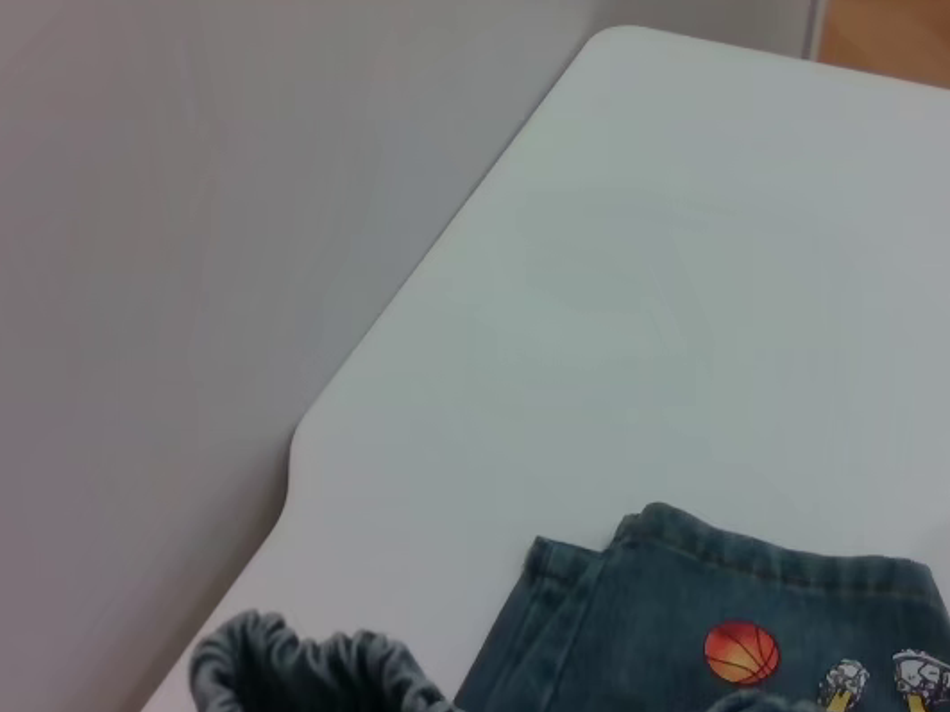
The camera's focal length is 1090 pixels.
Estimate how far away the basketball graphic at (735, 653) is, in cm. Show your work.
Actual size ≈ 2.8 cm
Edge pixels: (705, 653), (779, 653)
Apparent size = 779 − 705 = 74 px
Distance = focal length × actual size ÷ apparent size = 1090 × 2.8 ÷ 74 = 41.2 cm
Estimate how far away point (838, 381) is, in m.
0.529
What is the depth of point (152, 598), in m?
0.465
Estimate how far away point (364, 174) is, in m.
0.520
